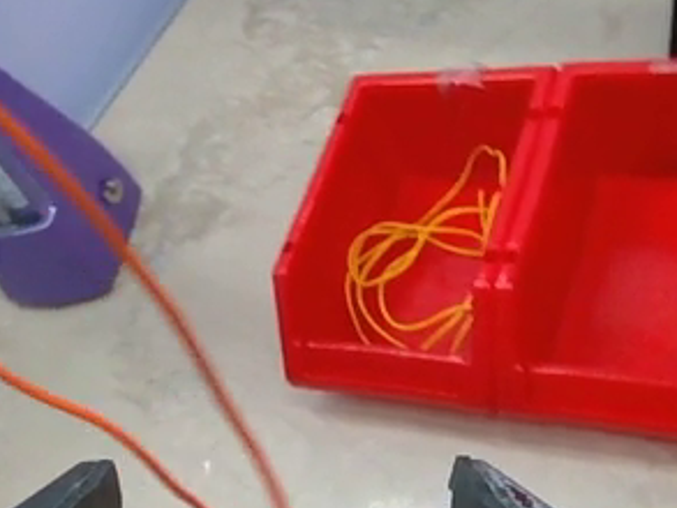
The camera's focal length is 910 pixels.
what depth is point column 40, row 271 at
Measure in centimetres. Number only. 62.4
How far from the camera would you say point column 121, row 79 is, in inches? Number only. 31.7
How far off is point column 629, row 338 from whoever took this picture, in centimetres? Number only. 47.0
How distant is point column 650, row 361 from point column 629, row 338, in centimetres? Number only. 1.7
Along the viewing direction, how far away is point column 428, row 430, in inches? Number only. 19.0
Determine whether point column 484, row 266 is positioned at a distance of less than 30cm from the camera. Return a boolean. false
